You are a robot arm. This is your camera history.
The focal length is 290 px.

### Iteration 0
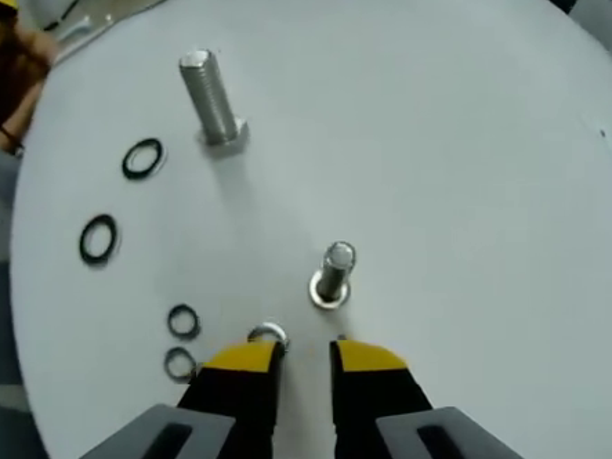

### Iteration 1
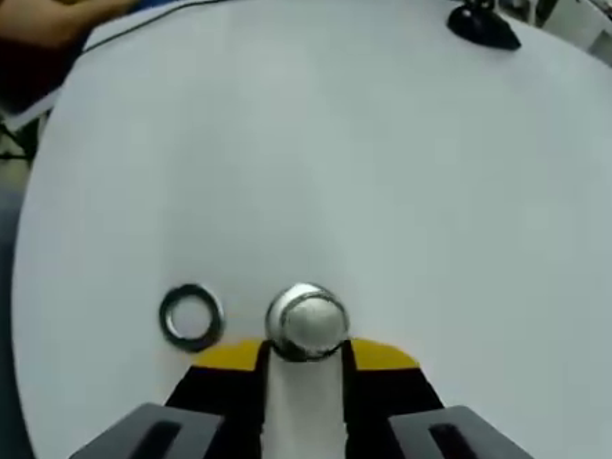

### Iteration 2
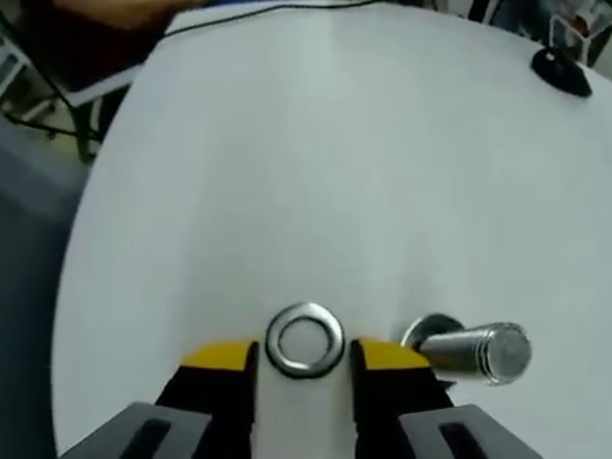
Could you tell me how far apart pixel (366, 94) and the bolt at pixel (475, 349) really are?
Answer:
approximately 17.8cm
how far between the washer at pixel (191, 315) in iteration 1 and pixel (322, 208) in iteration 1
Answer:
approximately 9.1cm
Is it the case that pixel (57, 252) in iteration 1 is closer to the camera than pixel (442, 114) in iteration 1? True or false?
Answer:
true
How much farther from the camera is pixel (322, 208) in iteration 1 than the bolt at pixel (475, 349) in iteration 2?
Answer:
9.2cm
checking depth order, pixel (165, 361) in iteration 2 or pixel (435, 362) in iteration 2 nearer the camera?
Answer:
pixel (435, 362) in iteration 2
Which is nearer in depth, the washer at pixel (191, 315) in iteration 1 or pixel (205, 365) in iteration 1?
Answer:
pixel (205, 365) in iteration 1
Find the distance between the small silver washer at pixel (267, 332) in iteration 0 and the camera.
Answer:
approximately 13.3cm
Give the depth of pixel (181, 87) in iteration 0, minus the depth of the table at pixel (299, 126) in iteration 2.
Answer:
2.7cm
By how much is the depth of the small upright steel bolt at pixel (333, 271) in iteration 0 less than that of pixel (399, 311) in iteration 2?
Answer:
4.2cm
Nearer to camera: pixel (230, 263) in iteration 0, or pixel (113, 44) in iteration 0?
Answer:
pixel (230, 263) in iteration 0
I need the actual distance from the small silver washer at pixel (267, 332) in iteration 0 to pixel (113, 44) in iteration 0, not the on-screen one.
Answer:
approximately 37.6cm
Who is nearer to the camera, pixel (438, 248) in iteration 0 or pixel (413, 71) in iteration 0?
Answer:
pixel (438, 248) in iteration 0
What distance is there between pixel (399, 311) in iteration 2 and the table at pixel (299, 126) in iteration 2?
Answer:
approximately 12.4cm
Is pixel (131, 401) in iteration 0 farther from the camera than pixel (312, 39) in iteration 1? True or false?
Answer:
false
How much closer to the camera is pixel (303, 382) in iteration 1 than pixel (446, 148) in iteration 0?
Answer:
4.5cm
